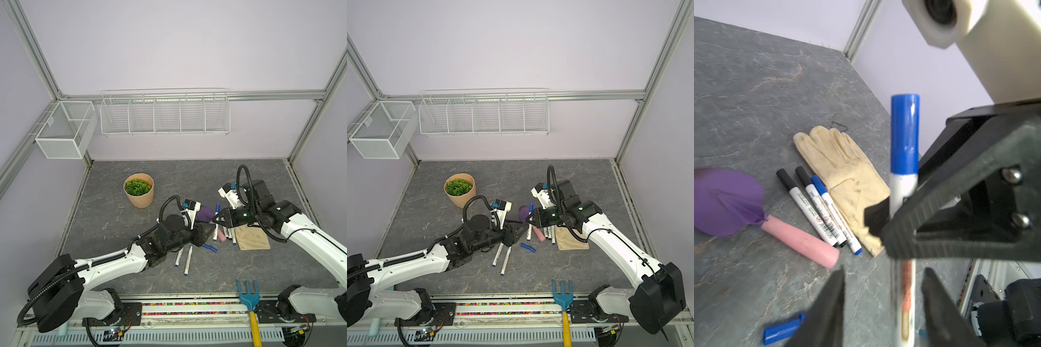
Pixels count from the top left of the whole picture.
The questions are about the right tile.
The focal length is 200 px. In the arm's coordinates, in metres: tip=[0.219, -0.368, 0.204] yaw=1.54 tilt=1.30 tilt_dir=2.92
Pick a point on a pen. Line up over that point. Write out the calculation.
Pen: pixel (901, 192)
Where the gripper would land: (780, 334)
Offset right in the image ≈ -0.006 m (as if seen from straight overhead; perspective puts the point's pixel right of the landing spot)
Offset up in the image ≈ 0.029 m
Image right, in the arm's axes = (cos(yaw), sin(yaw)) = (cos(1.54), sin(1.54)) = (0.031, 1.000)
Image up, in the arm's axes = (-sin(yaw), cos(yaw)) = (-1.000, 0.031)
Move = offset right * image right + offset up * image up = -0.006 * (0.031, 1.000) + 0.029 * (-1.000, 0.031) = (-0.029, -0.005) m
Target = tip + move = (0.219, -0.368) + (-0.029, -0.005) = (0.190, -0.373) m
Length of the move = sqrt((-0.029)^2 + (-0.005)^2) = 0.029 m
Lined up already (within 0.02 m)? 0.029 >= 0.02, so no
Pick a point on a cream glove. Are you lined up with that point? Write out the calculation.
Cream glove: pixel (840, 162)
Where the gripper would land: (780, 334)
Offset right in the image ≈ 0.029 m
Offset up in the image ≈ 0.244 m
Image right, in the arm's axes = (cos(yaw), sin(yaw)) = (cos(1.54), sin(1.54)) = (0.031, 1.000)
Image up, in the arm's axes = (-sin(yaw), cos(yaw)) = (-1.000, 0.031)
Move = offset right * image right + offset up * image up = 0.029 * (0.031, 1.000) + 0.244 * (-1.000, 0.031) = (-0.243, 0.037) m
Target = tip + move = (0.219, -0.368) + (-0.243, 0.037) = (-0.024, -0.331) m
Length of the move = sqrt((-0.243)^2 + 0.037^2) = 0.246 m
Lined up (within 0.02 m)? 0.246 >= 0.02, so no
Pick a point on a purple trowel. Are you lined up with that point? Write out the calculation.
Purple trowel: pixel (718, 201)
Where the gripper would land: (780, 334)
Offset right in the image ≈ -0.105 m
Offset up in the image ≈ 0.102 m
Image right, in the arm's axes = (cos(yaw), sin(yaw)) = (cos(1.54), sin(1.54)) = (0.031, 1.000)
Image up, in the arm's axes = (-sin(yaw), cos(yaw)) = (-1.000, 0.031)
Move = offset right * image right + offset up * image up = -0.105 * (0.031, 1.000) + 0.102 * (-1.000, 0.031) = (-0.105, -0.102) m
Target = tip + move = (0.219, -0.368) + (-0.105, -0.102) = (0.114, -0.470) m
Length of the move = sqrt((-0.105)^2 + (-0.102)^2) = 0.146 m
Lined up (within 0.02 m)? 0.146 >= 0.02, so no
